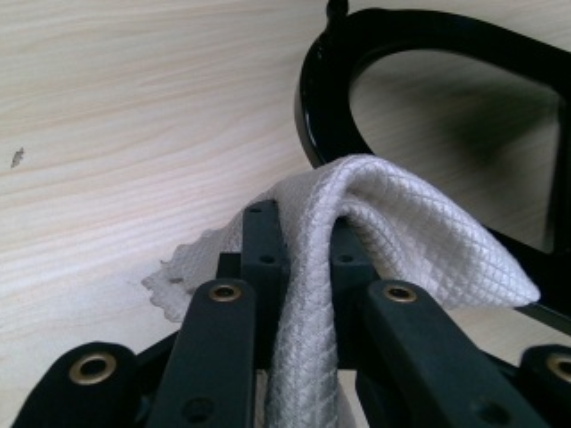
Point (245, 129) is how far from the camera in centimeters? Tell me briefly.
27.6 centimetres from the camera.

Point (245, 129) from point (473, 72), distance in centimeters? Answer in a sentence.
I'd say 21.8 centimetres.

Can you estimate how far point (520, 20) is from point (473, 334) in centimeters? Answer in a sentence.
My estimate is 35.0 centimetres.

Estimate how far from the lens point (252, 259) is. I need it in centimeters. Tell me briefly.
8.3 centimetres or so.

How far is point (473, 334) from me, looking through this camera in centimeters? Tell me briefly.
Roughly 22.6 centimetres.

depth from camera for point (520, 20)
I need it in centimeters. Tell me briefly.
About 41.2 centimetres from the camera.

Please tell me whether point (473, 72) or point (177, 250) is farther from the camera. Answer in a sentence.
Point (473, 72) is more distant.

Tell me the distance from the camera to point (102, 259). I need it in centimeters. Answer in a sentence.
It's roughly 20.9 centimetres from the lens.

